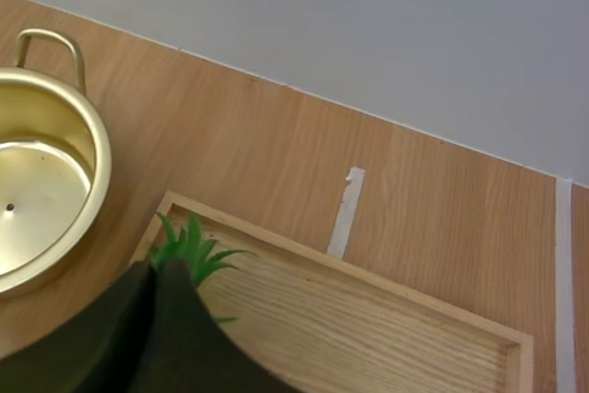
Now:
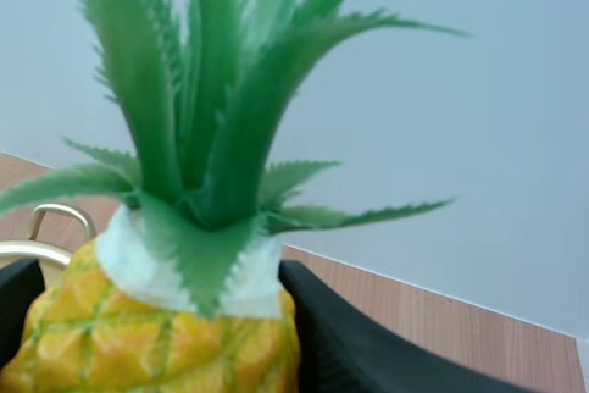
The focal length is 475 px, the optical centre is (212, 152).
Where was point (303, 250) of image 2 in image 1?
[296, 90]
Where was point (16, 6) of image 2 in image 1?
out of view
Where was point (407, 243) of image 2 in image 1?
[405, 82]
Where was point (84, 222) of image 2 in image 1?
[71, 49]
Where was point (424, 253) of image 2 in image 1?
[421, 92]
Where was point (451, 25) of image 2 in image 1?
out of view
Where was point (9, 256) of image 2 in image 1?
out of view
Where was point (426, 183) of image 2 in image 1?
[432, 13]
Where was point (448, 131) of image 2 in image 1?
out of view
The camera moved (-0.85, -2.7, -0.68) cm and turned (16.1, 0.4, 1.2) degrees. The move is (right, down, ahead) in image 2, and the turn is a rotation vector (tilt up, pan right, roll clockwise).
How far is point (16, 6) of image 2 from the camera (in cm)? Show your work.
Same point in image 1: out of view, so can't triangulate
Depth by eye ≈ 36.4 cm
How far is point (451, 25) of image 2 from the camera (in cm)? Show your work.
Same point in image 1: out of view, so can't triangulate
Depth by eye ≈ 25.0 cm
